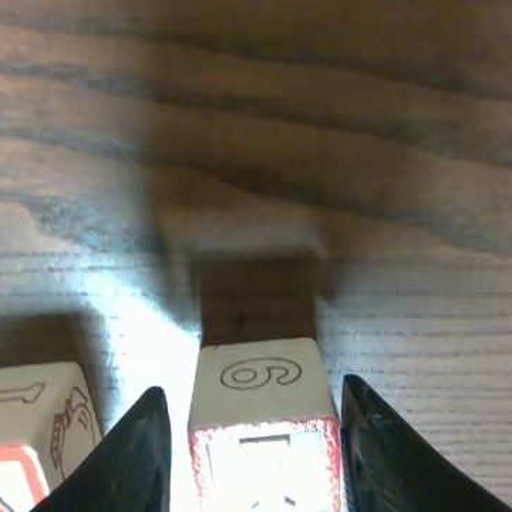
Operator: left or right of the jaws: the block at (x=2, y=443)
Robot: left
